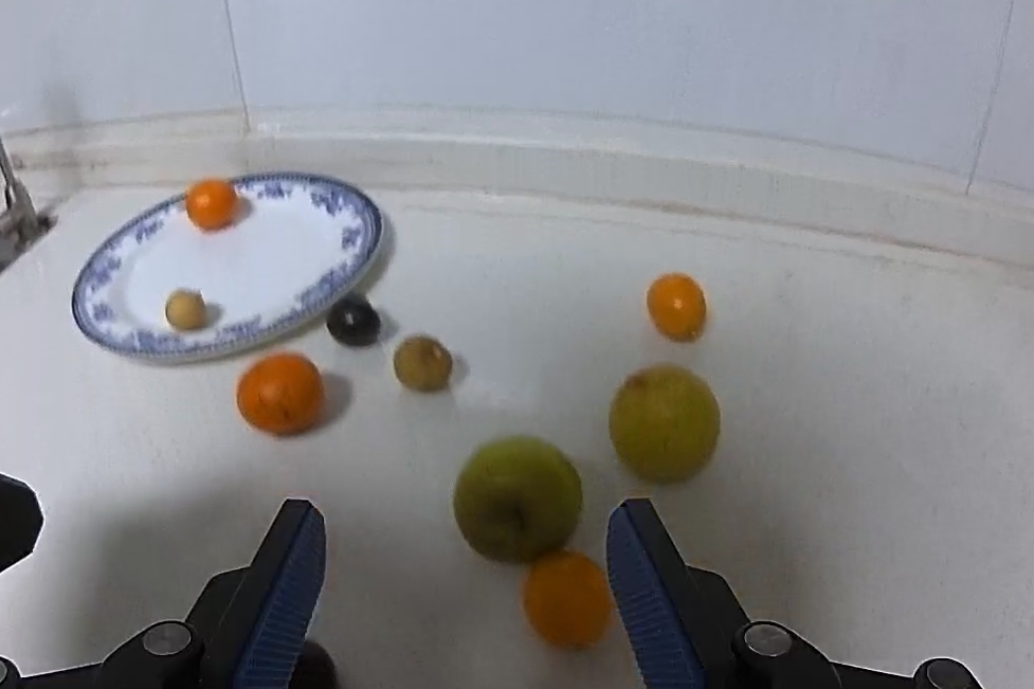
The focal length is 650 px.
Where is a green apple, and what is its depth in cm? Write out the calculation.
Position in the image: (518, 500)
Edge pixels: (457, 524), (577, 472)
Size in pixels = sqrt((577 - 457)^2 + (524 - 472)^2) = 131 px
True size: about 4.8 cm
Depth = focal length * true size / size in pixels = 650 * 4.8 / 131 = 23.8 cm
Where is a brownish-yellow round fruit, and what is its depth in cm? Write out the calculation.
Position in the image: (665, 414)
Edge pixels: (664, 364), (664, 483)
Size in pixels = 483 - 364 = 119 px
True size: about 5.0 cm
Depth = focal length * true size / size in pixels = 650 * 5.0 / 119 = 27.3 cm
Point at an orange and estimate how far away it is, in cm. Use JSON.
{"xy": [564, 596], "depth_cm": 20.8}
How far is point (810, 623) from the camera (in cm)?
21.3
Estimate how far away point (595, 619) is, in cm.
20.5
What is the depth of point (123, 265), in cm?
42.5
